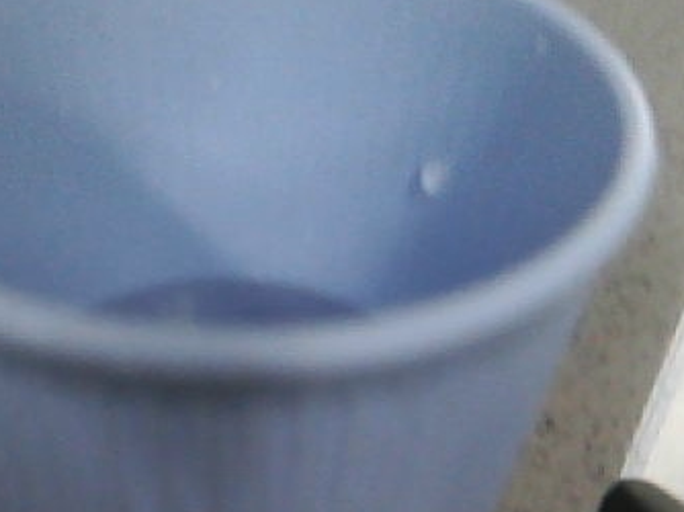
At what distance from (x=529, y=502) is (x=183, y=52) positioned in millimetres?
115

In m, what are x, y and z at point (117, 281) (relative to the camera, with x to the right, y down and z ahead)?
(-0.034, 0.004, 0.150)

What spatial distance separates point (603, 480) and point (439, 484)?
0.407 feet

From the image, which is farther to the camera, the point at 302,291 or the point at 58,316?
the point at 302,291

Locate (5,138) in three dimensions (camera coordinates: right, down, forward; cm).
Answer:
(-4.3, -1.5, 12.6)

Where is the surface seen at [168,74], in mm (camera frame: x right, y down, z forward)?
(-24, -25, 138)

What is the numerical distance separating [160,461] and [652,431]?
0.533 ft

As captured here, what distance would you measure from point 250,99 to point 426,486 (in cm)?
6.6

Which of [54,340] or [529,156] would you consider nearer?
[54,340]

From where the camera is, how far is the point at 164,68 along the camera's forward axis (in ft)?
0.451

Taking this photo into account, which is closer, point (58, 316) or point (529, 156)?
point (58, 316)

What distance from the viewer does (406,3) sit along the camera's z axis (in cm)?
12.7

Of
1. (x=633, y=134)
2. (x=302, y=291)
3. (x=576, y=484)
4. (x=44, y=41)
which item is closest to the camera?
(x=633, y=134)

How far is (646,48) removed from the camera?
361 millimetres

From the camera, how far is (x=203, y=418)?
0.077 meters

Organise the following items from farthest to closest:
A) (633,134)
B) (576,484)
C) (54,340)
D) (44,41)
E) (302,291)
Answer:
1. (576,484)
2. (302,291)
3. (44,41)
4. (633,134)
5. (54,340)

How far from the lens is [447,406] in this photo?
3.38 inches

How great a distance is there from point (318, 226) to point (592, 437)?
0.098m

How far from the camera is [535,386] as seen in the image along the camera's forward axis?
11.7 centimetres

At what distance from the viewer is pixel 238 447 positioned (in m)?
0.079

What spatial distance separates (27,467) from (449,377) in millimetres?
35

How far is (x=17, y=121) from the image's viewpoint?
127 millimetres

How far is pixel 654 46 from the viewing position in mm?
363
